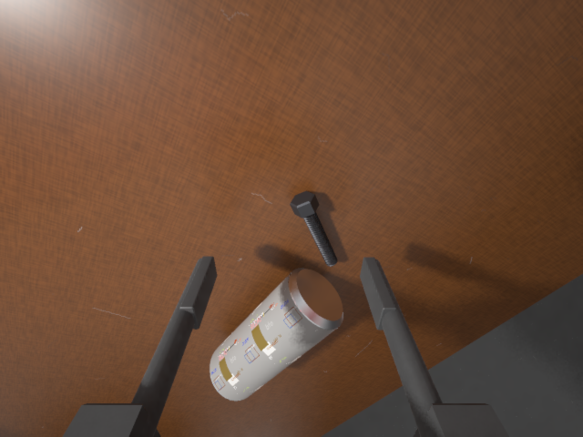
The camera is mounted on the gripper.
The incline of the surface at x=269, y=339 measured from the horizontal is 43 deg.
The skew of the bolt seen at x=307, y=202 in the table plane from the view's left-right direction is 67 deg.
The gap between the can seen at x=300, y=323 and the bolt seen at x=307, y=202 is 0.014 meters.
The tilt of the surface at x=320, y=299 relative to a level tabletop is 90 deg.
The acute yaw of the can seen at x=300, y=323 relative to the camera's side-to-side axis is 54 deg.
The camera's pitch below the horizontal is 55 deg.
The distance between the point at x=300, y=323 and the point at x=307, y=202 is 0.084 meters.
